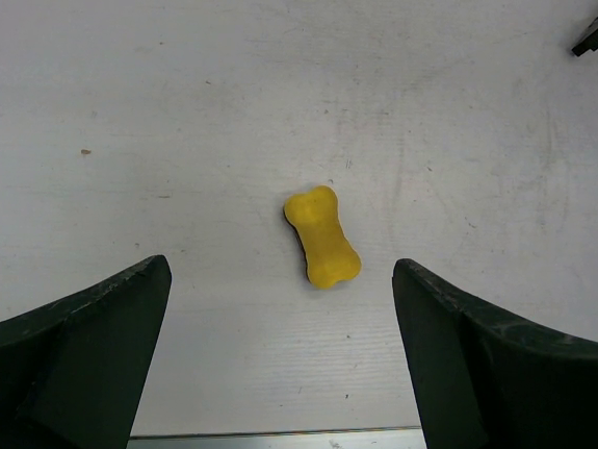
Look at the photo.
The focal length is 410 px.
What distance is the yellow eraser at pixel x=312, y=211 from the robot's fingertips?
15.2 cm
